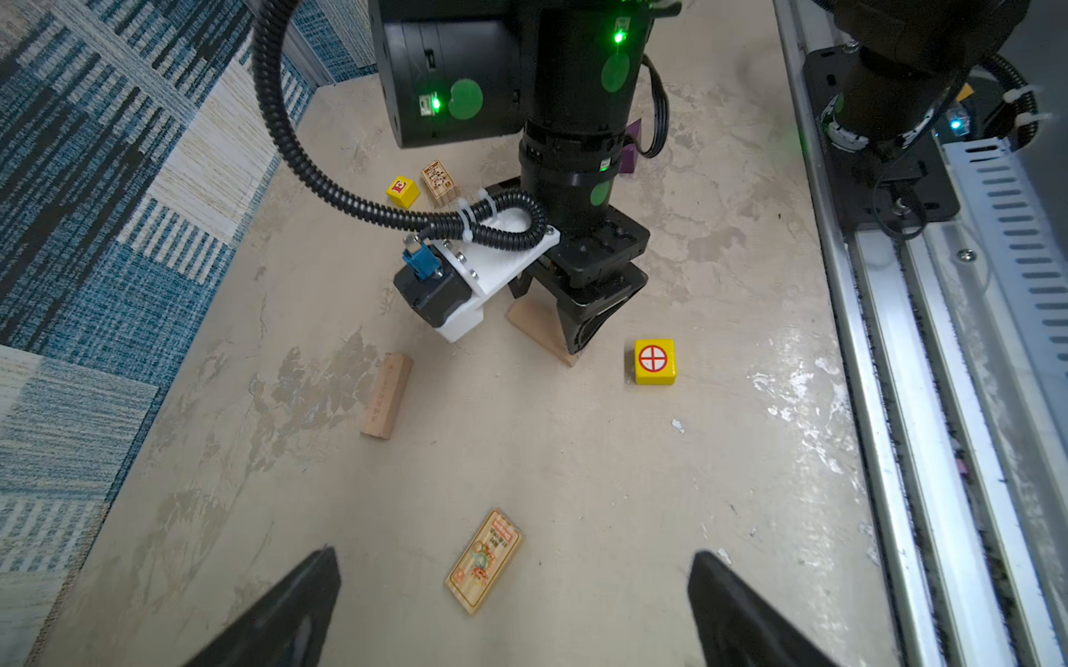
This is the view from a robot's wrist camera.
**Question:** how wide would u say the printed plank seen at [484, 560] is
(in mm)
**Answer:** about 30 mm

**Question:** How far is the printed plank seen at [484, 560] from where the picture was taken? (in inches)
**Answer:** about 10.8 in

